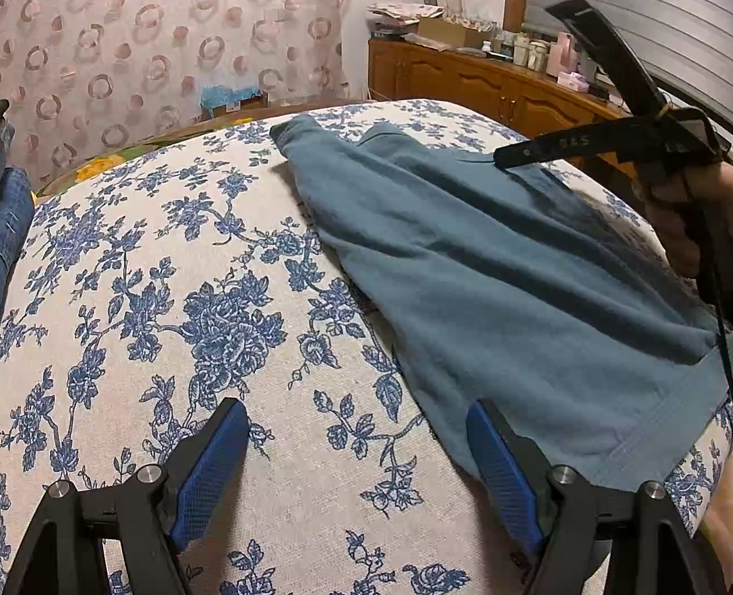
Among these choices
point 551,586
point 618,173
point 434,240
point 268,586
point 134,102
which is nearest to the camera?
point 551,586

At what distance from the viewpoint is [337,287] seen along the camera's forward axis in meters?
0.163

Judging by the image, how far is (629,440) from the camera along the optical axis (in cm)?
10.9

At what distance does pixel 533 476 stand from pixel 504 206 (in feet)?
0.557

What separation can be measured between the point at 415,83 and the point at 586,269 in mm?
1806

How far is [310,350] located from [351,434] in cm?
4.0

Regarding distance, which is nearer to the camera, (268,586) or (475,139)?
(268,586)

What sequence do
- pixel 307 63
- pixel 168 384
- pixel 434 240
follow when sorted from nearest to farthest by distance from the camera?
1. pixel 168 384
2. pixel 434 240
3. pixel 307 63

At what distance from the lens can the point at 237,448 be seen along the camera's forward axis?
99mm

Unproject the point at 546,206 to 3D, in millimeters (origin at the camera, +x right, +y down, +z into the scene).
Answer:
(129, -67, 223)

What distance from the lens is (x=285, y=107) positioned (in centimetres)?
121.7

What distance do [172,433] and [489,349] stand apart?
0.129m

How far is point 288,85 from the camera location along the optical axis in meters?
1.674

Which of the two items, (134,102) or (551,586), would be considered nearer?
(551,586)

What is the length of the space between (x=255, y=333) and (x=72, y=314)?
0.380 ft

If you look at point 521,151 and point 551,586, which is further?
point 521,151

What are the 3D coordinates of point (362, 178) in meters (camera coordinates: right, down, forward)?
(-0.002, -0.072, 0.201)

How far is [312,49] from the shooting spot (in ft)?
5.167

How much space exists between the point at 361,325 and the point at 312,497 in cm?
7.4

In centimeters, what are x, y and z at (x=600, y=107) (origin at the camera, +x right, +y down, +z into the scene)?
(80.5, -66.7, 87.0)

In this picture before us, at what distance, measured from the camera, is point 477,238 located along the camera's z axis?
0.590 ft

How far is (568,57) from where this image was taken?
3.469 ft

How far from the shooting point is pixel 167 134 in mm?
1048
